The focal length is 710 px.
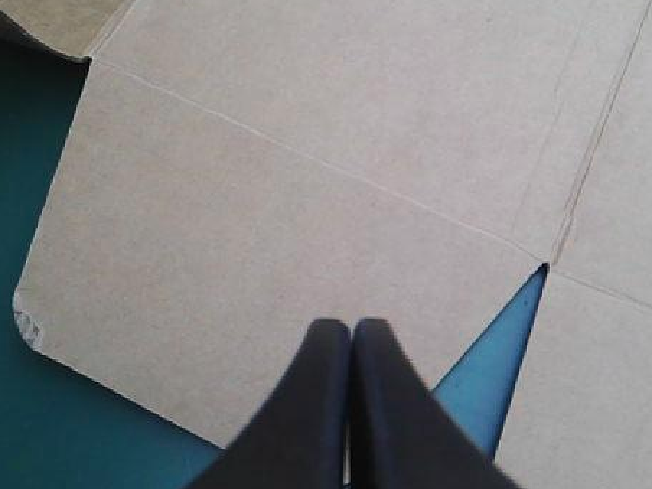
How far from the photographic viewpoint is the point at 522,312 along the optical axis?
0.774ft

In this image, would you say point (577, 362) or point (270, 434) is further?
point (577, 362)

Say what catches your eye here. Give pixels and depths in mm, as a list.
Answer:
- flat lid [358,43]: 278 mm

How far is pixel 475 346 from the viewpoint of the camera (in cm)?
23.3

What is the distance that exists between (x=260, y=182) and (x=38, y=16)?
123mm

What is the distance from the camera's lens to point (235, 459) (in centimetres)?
8.0

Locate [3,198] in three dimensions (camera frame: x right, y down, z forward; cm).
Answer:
(-11.6, -1.7, 26.1)

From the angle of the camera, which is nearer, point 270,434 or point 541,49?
point 270,434

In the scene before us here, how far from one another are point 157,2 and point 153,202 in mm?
92

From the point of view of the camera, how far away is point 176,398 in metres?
0.232

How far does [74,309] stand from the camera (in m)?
0.245

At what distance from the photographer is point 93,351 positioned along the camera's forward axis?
0.239 metres

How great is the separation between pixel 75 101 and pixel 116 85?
0.016m

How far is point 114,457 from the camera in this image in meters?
0.227

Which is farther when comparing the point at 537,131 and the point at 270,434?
the point at 537,131

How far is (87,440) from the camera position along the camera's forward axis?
0.753 feet

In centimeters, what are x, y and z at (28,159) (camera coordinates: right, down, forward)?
(-11.0, -3.2, 26.7)

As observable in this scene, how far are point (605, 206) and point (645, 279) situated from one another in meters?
0.028
